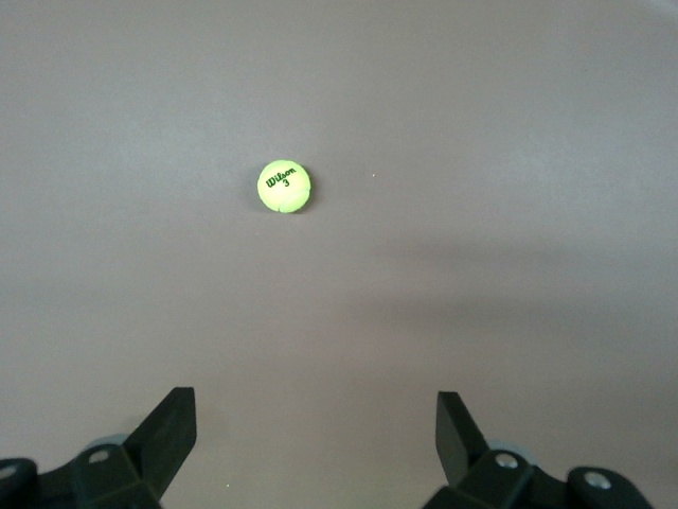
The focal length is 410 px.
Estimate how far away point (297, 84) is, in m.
0.556
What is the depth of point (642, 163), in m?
0.578
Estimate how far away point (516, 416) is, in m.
0.634
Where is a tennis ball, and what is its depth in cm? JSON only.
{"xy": [283, 185], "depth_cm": 51.6}
